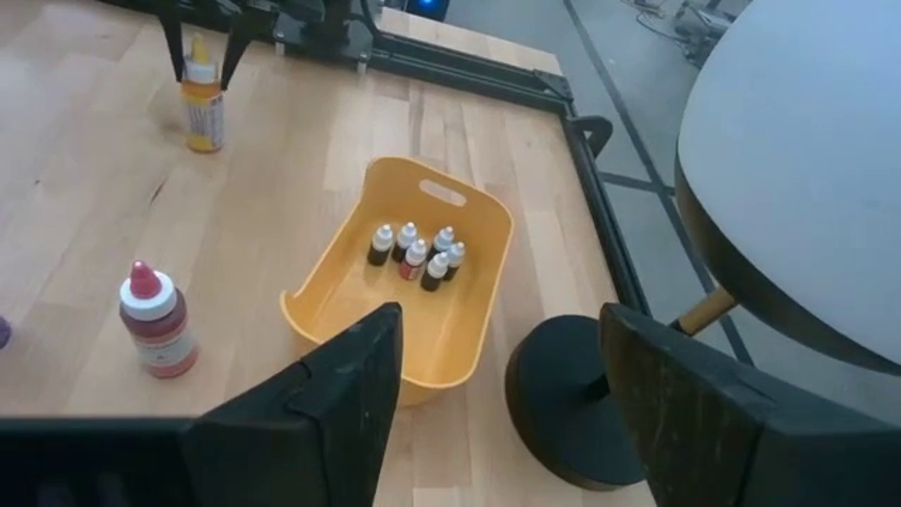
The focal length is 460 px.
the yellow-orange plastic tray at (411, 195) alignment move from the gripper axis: left: 4.7 centimetres; down: 5.0 centimetres
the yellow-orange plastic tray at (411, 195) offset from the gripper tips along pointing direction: 33.8 centimetres
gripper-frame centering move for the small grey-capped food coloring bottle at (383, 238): left: 7.1 centimetres; down: 8.1 centimetres
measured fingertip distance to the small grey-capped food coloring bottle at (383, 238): 31.9 centimetres
